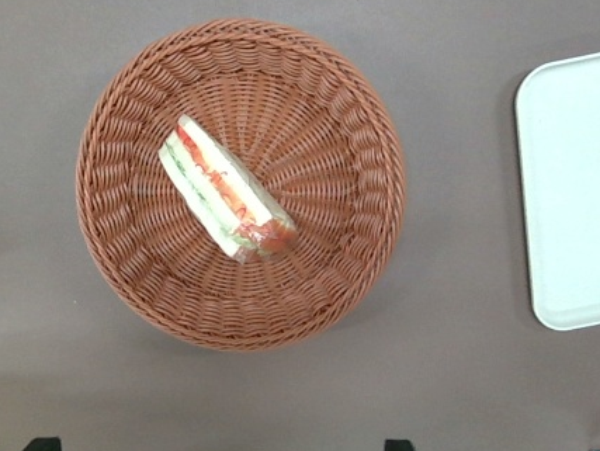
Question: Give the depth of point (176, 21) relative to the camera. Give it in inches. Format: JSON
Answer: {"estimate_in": 20.2}

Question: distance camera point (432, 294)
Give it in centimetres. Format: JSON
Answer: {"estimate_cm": 56.7}

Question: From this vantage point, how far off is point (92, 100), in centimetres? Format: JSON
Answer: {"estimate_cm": 51.9}

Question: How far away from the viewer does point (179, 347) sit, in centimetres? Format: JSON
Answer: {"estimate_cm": 56.2}

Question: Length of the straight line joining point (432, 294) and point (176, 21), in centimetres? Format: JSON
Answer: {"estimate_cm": 36.4}

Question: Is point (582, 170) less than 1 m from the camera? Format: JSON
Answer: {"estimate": true}

